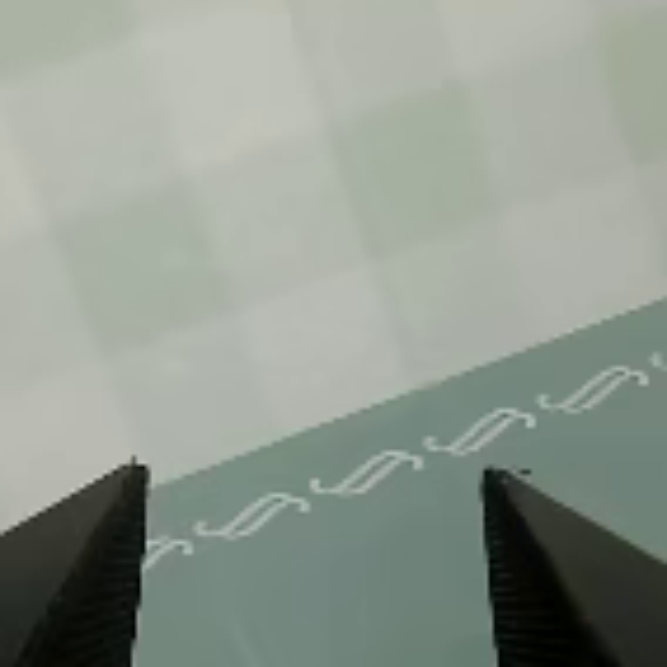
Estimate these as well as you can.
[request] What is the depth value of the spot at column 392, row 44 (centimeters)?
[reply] 31 cm.
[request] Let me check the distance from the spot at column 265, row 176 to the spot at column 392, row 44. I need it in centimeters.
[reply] 5 cm.
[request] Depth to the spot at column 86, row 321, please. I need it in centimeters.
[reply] 31 cm.
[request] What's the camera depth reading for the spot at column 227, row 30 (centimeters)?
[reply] 30 cm.
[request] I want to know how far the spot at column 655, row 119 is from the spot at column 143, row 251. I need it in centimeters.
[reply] 15 cm.
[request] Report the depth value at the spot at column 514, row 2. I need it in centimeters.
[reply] 31 cm.
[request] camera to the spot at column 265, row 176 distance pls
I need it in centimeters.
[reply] 31 cm.
